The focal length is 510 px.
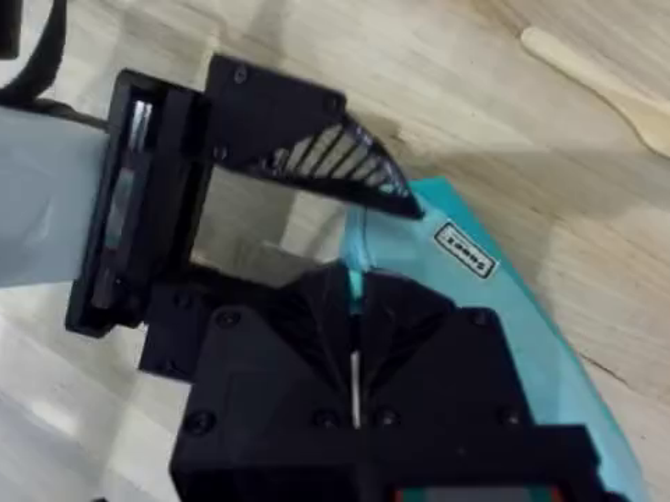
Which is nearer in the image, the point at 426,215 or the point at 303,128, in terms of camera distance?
the point at 303,128

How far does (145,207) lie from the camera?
186 mm

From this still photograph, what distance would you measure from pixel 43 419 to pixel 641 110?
0.42m

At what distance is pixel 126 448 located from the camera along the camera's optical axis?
348 mm

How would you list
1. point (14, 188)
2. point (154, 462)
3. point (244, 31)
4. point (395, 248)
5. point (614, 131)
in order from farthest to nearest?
point (154, 462) → point (244, 31) → point (614, 131) → point (395, 248) → point (14, 188)

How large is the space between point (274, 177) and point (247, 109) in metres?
0.03

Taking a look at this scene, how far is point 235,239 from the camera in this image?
0.32 meters

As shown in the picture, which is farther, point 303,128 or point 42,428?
point 42,428

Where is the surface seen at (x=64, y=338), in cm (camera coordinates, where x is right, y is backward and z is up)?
(-18.3, -35.2, -5.9)

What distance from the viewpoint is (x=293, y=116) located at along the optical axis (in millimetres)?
192

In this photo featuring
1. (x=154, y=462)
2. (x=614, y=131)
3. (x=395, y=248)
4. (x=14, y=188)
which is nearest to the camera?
(x=14, y=188)

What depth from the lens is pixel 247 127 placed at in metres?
0.19

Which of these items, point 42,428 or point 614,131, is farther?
point 42,428

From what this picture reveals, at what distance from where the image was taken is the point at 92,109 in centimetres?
33.8

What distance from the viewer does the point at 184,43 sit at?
0.32 meters

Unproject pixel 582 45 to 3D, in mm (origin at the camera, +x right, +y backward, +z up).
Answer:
(137, -276, 114)

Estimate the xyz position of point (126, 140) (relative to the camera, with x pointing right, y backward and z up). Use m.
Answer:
(-0.073, -0.180, 0.039)

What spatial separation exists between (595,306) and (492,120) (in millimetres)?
120

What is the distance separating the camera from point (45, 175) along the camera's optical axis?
16.5cm

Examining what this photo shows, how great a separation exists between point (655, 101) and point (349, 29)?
0.17m

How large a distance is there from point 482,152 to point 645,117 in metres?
0.09

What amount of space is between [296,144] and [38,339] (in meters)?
0.27

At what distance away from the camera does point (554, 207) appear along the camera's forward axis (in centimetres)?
28.4
